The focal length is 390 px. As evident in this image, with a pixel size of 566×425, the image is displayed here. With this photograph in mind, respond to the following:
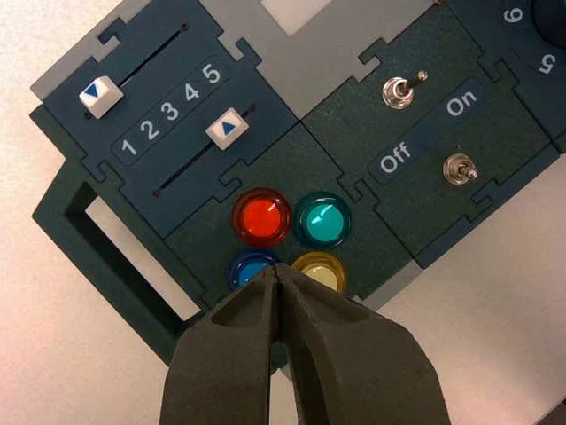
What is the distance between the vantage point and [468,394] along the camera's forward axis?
32.5cm

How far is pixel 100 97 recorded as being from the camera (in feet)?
0.628

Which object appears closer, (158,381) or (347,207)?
(347,207)

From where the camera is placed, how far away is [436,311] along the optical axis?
31.8 centimetres

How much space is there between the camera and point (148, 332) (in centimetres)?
21.6

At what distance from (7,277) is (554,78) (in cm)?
39.6

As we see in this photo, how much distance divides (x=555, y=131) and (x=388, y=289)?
0.127 m

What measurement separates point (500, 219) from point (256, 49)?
0.233 metres

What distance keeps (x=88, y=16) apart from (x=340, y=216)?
0.801ft

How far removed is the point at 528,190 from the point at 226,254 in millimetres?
248

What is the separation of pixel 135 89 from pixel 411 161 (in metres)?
0.157

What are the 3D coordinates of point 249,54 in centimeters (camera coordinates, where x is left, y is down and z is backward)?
(1.9, -8.6, -20.7)

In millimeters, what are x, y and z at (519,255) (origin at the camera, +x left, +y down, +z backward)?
(-186, 34, -319)

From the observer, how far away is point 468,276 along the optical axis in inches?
12.49

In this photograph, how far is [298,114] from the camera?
212 mm

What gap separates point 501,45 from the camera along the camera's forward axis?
8.60 inches

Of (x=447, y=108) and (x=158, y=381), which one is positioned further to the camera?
(x=158, y=381)

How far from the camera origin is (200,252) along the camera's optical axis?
0.700 feet

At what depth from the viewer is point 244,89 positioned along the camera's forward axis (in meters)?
0.208

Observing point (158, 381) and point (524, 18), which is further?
point (158, 381)

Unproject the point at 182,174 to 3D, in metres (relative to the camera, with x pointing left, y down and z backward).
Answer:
(0.056, -0.021, -0.209)
